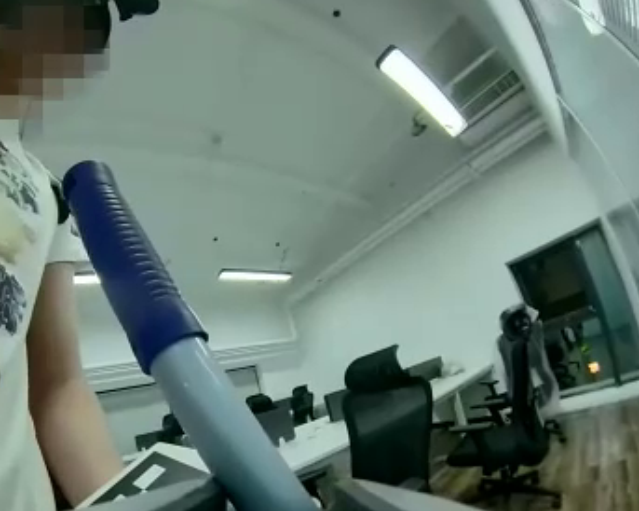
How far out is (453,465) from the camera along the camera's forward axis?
1294mm

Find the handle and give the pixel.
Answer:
(244, 483)

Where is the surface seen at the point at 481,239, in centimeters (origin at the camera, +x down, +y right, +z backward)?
(-27.6, 199.5, -342.5)

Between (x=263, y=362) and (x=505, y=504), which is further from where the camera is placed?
(x=263, y=362)

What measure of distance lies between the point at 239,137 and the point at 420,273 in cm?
280.8

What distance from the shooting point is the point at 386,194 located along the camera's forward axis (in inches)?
168.72

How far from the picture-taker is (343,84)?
9.162 ft

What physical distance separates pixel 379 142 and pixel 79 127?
3148mm

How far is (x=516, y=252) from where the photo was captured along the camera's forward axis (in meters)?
3.129

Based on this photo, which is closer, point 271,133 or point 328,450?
point 328,450

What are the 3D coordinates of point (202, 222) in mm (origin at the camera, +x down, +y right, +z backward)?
(-487, -1532, -3647)

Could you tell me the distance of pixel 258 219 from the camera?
401.4cm

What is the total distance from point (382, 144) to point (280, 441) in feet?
11.319

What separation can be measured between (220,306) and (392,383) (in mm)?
4189

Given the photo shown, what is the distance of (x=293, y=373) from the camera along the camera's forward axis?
5.226 m

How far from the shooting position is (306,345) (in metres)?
5.240

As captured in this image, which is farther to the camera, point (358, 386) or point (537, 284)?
point (537, 284)

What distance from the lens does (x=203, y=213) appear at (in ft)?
11.603
